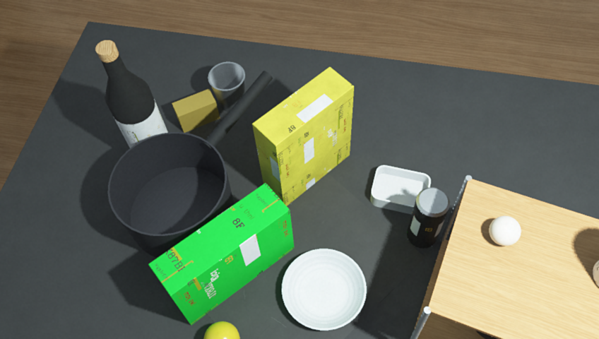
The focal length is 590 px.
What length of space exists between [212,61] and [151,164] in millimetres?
302

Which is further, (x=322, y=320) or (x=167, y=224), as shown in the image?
(x=167, y=224)

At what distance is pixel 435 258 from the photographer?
1019mm

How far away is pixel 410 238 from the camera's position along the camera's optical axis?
101.9cm

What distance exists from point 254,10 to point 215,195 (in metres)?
1.525

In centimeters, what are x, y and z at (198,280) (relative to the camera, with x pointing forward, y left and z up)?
(87.0, 15.0, -16.5)

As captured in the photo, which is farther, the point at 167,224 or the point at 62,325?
the point at 167,224

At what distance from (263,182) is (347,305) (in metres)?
0.283

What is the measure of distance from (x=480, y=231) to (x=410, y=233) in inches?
8.45

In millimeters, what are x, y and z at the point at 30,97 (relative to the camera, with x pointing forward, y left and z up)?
(2256, 1035, 275)

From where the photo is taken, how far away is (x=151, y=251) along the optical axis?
3.336ft

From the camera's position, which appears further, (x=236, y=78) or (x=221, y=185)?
(x=236, y=78)

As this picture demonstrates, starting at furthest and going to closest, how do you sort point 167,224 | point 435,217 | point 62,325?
1. point 167,224
2. point 62,325
3. point 435,217

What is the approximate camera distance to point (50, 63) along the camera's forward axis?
7.683ft

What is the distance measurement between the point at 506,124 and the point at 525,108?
0.192 ft

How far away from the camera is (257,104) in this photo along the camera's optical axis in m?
1.204

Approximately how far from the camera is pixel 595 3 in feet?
7.840

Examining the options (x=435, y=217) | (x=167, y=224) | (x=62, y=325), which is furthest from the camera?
(x=167, y=224)

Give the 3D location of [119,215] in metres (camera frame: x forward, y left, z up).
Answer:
(0.986, 0.303, -0.078)

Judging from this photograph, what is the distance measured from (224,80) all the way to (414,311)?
1.897 feet

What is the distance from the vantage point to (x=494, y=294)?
75.8 cm

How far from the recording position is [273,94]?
3.989 ft

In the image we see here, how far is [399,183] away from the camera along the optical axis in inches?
43.05
